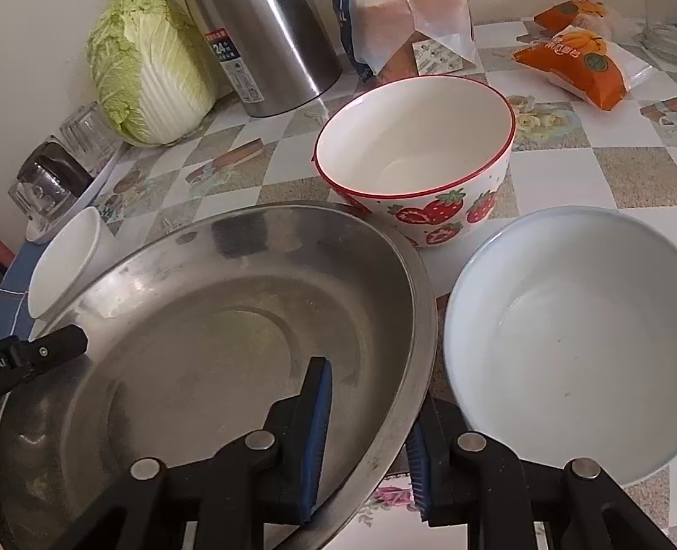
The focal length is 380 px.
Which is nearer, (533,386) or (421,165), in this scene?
(533,386)

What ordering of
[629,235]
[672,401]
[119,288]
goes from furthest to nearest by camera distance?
[119,288] → [629,235] → [672,401]

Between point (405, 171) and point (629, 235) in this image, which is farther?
point (405, 171)

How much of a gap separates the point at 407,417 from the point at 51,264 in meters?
0.374

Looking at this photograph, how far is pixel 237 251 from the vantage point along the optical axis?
220mm

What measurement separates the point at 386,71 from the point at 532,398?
0.296 m

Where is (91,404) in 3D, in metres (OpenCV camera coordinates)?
(-0.141, 0.073, 0.173)

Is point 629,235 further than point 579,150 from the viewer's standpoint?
No

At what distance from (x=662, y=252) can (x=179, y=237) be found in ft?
0.849

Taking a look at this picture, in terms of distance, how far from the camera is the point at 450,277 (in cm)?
20.2

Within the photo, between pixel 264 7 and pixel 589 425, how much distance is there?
1.315 ft

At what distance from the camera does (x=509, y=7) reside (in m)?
0.344

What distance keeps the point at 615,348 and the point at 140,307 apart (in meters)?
0.262

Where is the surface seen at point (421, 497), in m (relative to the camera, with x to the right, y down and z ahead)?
(0.017, 0.047, 0.069)

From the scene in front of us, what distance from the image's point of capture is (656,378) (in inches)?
4.29

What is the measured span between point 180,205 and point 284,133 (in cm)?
12.3

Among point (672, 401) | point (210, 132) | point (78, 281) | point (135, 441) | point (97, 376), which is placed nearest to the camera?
point (672, 401)

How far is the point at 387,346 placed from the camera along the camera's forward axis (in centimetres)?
14.5

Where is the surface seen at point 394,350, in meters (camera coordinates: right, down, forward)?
(0.021, 0.029, 0.141)

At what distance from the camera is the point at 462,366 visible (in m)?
0.127

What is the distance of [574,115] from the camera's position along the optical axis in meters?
0.234

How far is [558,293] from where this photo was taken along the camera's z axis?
14.9 centimetres

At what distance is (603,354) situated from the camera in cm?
13.7
